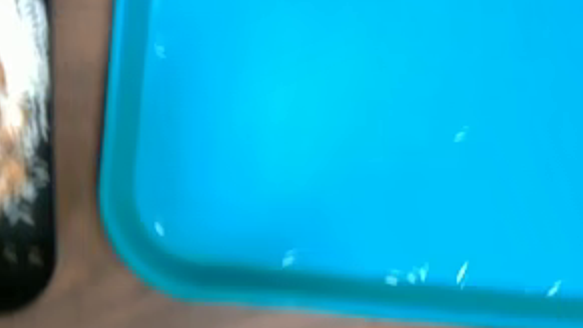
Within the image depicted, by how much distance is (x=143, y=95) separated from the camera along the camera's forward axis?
0.287 metres

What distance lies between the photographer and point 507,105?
0.320m

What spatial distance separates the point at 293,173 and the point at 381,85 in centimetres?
5.7

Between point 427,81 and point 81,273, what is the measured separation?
0.182m

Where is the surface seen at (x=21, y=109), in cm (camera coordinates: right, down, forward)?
(-11.6, -2.4, 27.4)

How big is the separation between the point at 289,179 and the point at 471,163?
88 millimetres

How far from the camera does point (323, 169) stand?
305 millimetres

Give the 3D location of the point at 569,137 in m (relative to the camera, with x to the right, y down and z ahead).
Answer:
(0.133, -0.012, 0.327)

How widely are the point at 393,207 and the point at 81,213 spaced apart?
14.5 centimetres

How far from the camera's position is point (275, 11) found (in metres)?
0.297

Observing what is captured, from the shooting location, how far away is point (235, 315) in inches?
11.87

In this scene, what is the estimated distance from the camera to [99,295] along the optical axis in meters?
0.289

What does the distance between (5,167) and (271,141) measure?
0.385 feet

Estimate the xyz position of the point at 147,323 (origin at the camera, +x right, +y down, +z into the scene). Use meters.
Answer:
(-0.067, 0.074, 0.294)

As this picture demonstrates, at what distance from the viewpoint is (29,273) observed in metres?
0.279

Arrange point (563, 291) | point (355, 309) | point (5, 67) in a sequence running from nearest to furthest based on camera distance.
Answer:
point (5, 67) < point (355, 309) < point (563, 291)

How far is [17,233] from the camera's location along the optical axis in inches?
10.93

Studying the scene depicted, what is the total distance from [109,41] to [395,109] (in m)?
0.133

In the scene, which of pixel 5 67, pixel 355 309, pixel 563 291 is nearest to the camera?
pixel 5 67

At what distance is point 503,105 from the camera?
31.9 centimetres

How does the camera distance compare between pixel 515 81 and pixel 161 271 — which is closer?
pixel 161 271

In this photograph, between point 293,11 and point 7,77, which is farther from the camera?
point 293,11
